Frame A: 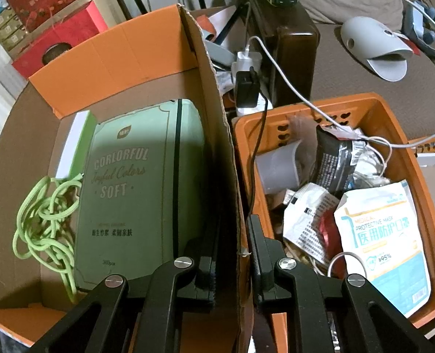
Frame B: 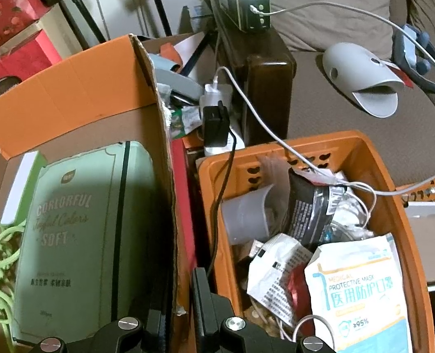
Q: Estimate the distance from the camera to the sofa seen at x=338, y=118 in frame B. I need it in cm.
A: 49.1
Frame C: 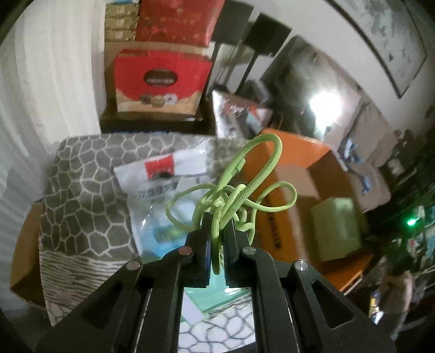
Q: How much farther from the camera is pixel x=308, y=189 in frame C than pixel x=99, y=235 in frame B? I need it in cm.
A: 27.2
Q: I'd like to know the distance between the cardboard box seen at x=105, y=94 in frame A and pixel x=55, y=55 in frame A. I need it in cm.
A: 46.0
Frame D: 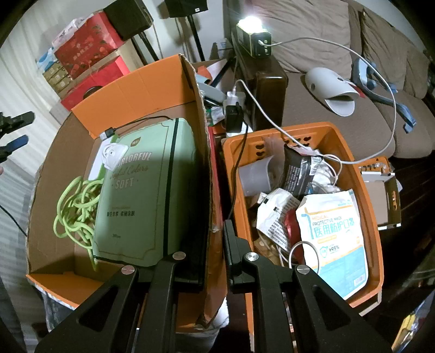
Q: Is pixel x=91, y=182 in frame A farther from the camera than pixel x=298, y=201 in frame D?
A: nope
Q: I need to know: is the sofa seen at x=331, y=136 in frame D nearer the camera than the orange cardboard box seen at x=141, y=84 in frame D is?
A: nope
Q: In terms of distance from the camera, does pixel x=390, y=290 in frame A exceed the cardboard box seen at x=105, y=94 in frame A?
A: nope
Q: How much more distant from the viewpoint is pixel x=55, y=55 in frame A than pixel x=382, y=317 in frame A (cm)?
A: 43.0
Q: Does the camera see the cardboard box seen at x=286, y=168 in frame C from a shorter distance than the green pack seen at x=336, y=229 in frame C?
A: nope
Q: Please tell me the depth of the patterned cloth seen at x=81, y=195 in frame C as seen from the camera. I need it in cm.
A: 20.8
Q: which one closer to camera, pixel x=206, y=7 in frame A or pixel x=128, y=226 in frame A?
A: pixel x=128, y=226 in frame A
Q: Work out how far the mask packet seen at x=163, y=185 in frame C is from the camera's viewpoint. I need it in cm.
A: 24.4
